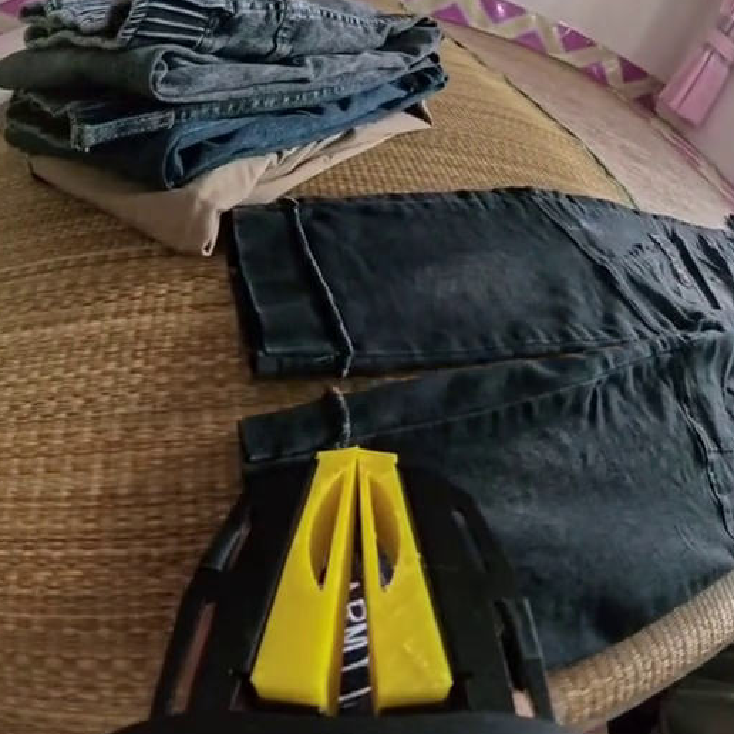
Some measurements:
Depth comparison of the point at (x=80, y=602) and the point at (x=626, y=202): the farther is the point at (x=626, y=202).
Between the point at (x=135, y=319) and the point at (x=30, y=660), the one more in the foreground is the point at (x=30, y=660).
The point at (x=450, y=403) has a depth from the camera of two hundred sixty-one millimetres.
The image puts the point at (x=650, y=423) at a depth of three hundred twelve millimetres.
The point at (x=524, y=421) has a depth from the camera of two hundred seventy-one millimetres.
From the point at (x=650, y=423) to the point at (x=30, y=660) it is four hundred eighty-nine millimetres.
